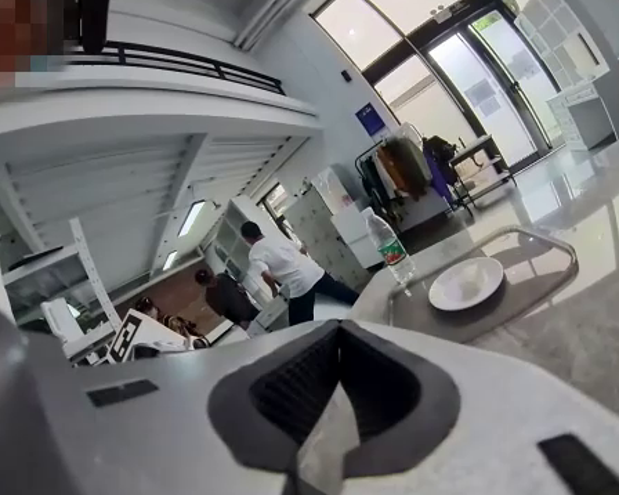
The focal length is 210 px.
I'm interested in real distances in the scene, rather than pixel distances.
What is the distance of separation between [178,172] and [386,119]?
3039 mm

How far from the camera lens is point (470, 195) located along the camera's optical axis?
2.44 m

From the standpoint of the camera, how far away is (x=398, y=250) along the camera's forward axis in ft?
1.69

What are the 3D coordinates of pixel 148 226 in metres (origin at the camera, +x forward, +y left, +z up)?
(3.366, 2.937, 0.298)

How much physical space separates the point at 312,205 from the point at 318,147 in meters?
1.06

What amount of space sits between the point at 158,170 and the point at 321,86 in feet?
9.25

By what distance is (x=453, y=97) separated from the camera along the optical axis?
7.019ft

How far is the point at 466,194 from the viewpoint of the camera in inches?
94.65

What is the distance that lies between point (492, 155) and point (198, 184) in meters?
4.64

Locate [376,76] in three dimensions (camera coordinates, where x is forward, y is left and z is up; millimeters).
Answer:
(2593, -1038, 2785)

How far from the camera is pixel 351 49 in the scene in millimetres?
2539

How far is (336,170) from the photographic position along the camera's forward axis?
3.16 metres

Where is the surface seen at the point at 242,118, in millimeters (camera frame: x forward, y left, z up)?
(1933, 754, 1344)

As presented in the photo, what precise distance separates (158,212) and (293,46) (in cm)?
379.1

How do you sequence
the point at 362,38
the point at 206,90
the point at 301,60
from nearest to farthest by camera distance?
the point at 206,90 < the point at 362,38 < the point at 301,60

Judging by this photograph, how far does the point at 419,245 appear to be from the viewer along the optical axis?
2.52 metres

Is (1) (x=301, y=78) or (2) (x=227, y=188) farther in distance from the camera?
(2) (x=227, y=188)

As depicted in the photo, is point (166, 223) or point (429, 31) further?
point (166, 223)

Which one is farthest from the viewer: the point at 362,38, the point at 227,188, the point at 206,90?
the point at 227,188

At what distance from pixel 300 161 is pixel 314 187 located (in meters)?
0.81

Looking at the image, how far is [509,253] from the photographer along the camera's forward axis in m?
0.32

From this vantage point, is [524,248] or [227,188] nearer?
[524,248]

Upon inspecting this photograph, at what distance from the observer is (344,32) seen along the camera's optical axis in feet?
8.03
